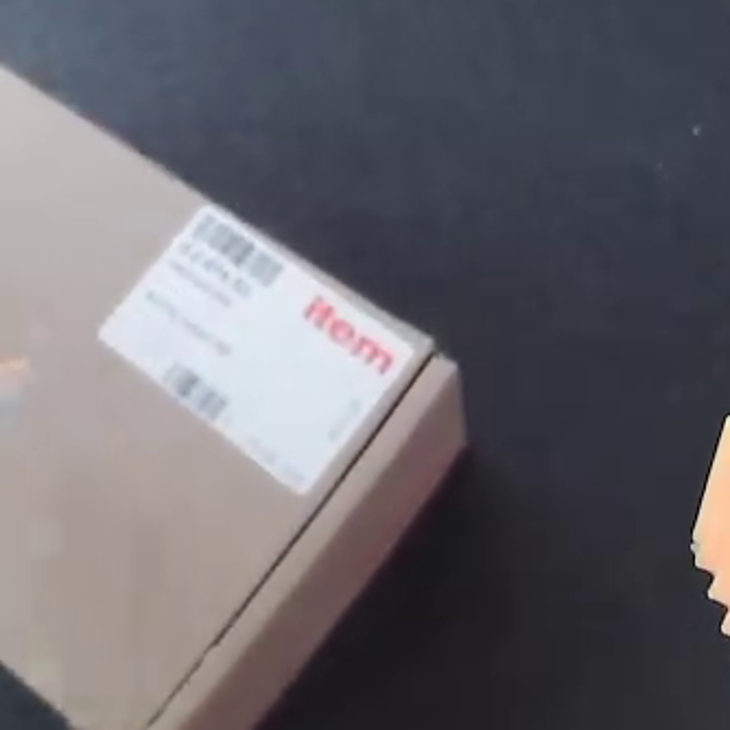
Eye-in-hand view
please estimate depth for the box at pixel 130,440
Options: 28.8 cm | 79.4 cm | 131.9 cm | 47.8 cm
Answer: 28.8 cm
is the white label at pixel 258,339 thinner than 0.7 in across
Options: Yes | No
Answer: No
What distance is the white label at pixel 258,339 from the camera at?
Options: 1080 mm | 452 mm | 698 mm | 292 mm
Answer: 292 mm
